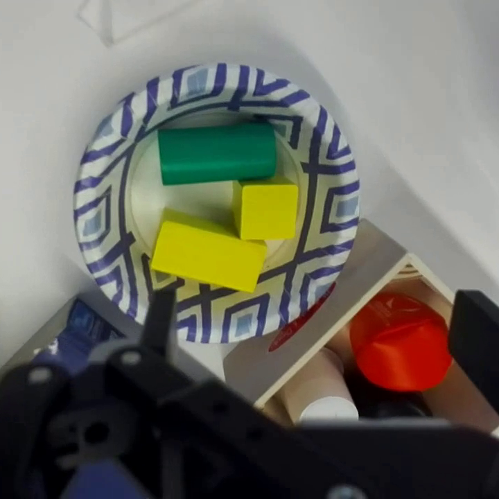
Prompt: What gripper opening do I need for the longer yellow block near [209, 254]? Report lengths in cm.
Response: 3.5 cm

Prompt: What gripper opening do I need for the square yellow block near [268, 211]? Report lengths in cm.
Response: 3.5 cm

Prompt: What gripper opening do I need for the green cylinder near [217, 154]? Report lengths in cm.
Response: 2.9 cm

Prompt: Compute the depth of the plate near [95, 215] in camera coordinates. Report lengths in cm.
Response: 24.8 cm

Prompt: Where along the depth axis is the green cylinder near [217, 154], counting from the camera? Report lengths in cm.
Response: 26.2 cm

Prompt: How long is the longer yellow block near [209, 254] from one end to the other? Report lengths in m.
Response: 0.063 m

